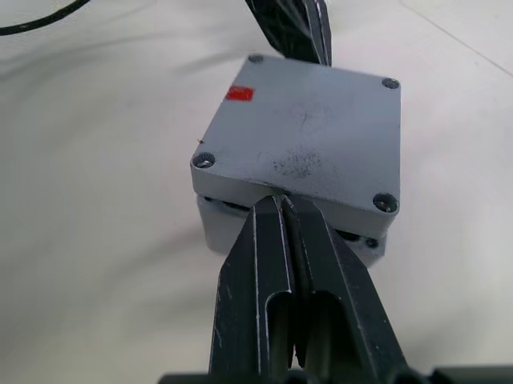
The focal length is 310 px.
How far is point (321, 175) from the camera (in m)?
0.103
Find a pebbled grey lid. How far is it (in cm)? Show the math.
Location: (308, 141)
Edge pixels: (213, 116), (399, 162)
Apparent size = √((399 − 213)² + (162 − 116)²) = 192 px
True size ≈ 6.7 cm
Depth = focal length × true size ÷ apparent size = 310 × 6.7 ÷ 192 = 10.8 cm
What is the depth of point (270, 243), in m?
0.070
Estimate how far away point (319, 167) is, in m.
0.104
